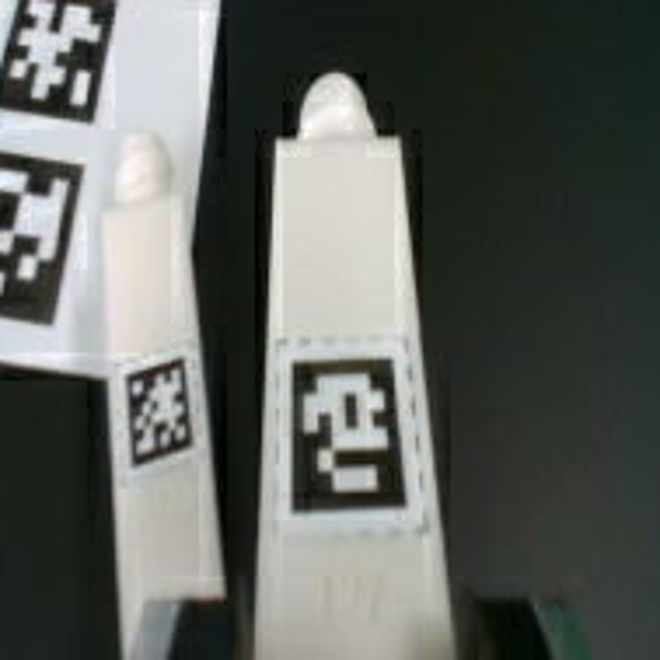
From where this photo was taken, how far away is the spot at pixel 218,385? The spot at pixel 218,385 sits about 8.7 inches away.
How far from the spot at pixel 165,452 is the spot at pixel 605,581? About 6.5 inches, straight-line.
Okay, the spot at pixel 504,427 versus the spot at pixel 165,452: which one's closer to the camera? Looks like the spot at pixel 165,452.
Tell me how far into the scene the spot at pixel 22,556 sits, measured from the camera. Depth: 7.6 inches.
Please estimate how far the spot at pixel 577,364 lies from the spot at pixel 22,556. About 8.8 inches, straight-line.
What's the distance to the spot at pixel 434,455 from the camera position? Maybe 8.7 inches.
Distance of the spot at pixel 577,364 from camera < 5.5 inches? no
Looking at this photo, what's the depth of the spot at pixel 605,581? It's roughly 8.4 inches from the lens.
